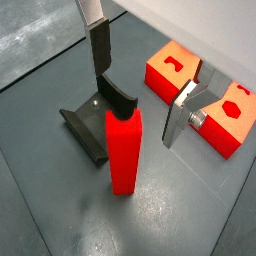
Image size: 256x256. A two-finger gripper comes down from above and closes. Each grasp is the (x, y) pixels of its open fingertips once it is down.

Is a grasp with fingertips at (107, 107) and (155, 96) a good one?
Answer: No

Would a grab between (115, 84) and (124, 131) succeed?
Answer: No

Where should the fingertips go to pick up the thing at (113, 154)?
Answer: [[93, 123], [156, 161]]

